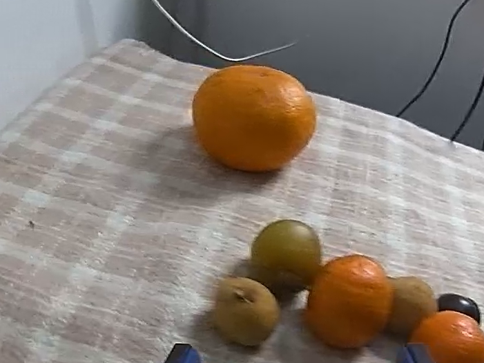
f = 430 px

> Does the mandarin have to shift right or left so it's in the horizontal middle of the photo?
left
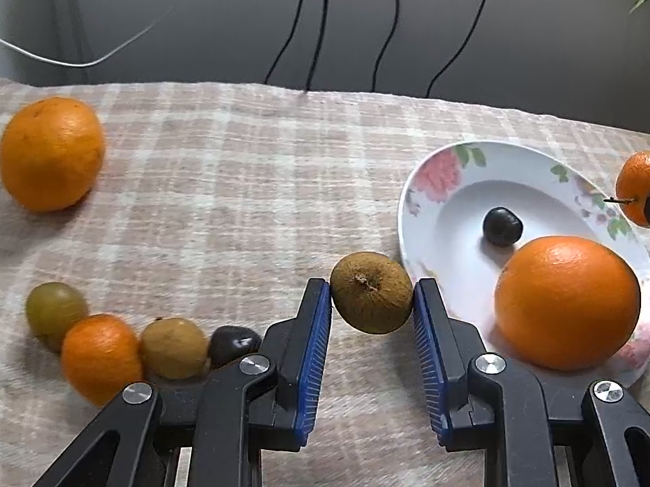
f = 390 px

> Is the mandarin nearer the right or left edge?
left
